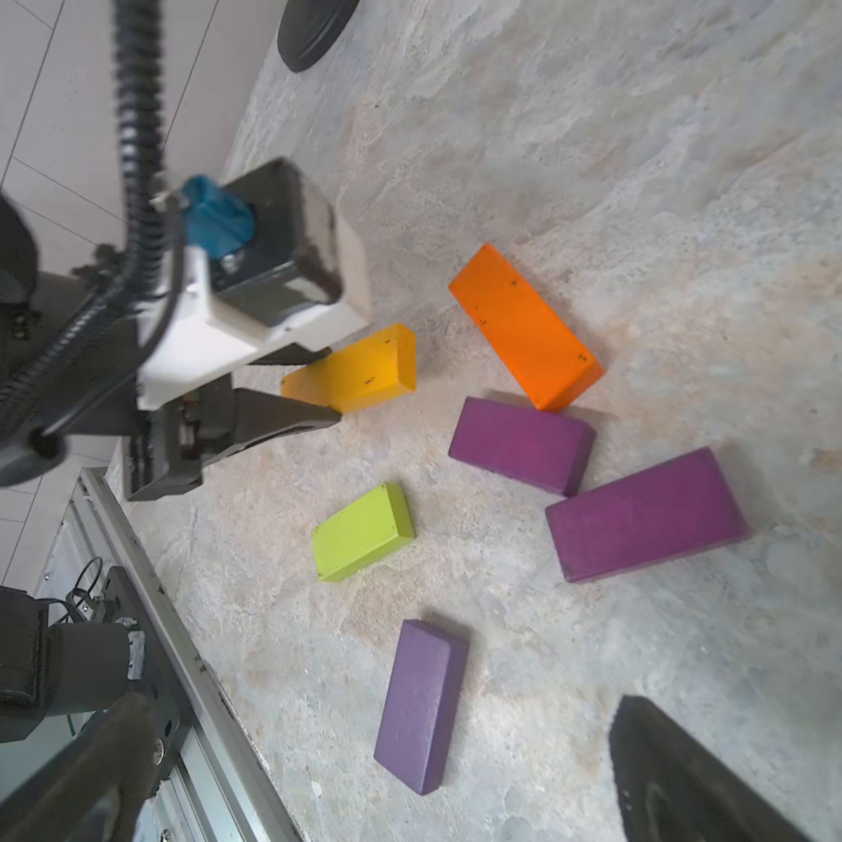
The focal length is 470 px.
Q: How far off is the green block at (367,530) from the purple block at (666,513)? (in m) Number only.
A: 0.143
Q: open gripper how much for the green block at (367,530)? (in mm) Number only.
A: 33
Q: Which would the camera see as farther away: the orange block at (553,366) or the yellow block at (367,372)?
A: yellow block
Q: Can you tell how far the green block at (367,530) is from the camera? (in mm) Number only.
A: 257
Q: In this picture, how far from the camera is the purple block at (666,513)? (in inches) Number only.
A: 6.5
